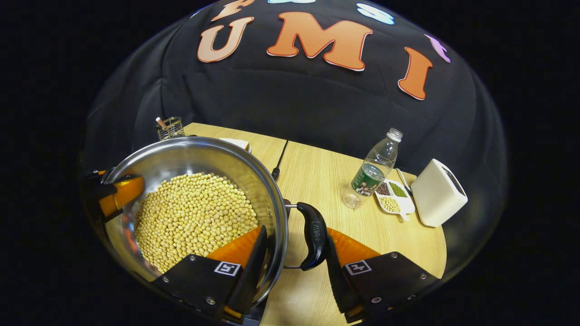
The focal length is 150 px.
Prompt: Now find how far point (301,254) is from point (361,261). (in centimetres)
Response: Roughly 17.5 centimetres in a straight line.

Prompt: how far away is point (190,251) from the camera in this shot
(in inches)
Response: Around 5.5 inches.

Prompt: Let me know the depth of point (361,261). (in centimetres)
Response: Approximately 6.9 centimetres.

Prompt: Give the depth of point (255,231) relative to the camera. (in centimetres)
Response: It's 13.4 centimetres away.

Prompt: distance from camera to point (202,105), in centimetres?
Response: I'd estimate 55.8 centimetres.

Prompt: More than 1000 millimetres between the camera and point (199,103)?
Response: No.

